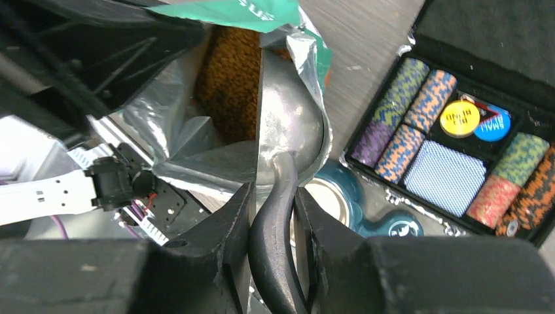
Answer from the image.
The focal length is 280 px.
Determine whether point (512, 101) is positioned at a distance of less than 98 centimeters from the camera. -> yep
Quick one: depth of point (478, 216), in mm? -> 401 millimeters
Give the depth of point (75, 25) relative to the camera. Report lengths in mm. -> 120 millimeters
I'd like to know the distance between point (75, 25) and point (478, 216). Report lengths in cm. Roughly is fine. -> 49 centimeters
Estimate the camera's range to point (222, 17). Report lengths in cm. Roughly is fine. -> 15 centimeters
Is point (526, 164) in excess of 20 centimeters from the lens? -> yep
